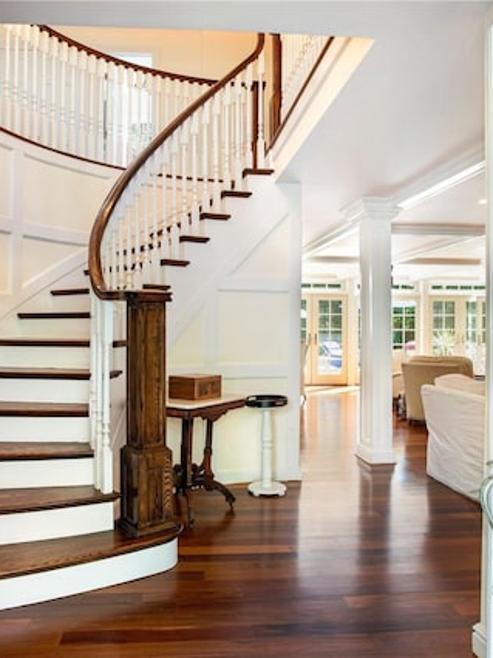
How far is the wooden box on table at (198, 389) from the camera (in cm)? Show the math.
Edge pixels: (168, 387), (221, 387)
Physical span ≈ 35.2 cm
Apparent span = 221 - 168 = 53 px
Focal length ≈ 520 px
Depth = focal length · physical span / apparent span = 520 · 35.2 / 53 = 345.4 cm
